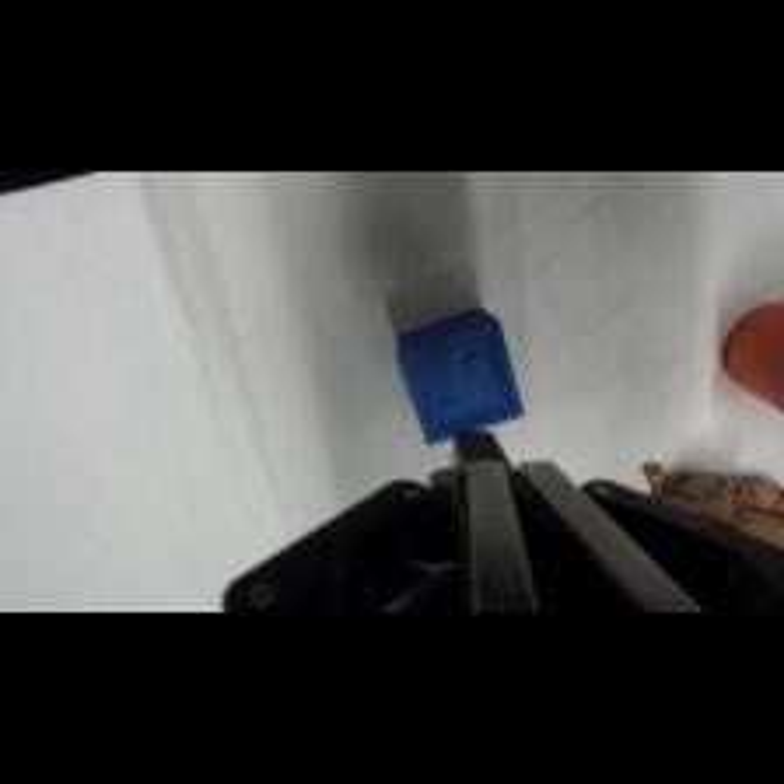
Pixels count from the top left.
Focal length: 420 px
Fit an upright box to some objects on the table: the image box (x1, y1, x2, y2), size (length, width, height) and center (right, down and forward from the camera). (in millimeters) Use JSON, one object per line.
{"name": "blue cube", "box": [399, 308, 525, 444], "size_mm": [59, 56, 51], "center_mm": [36, -13, 247]}

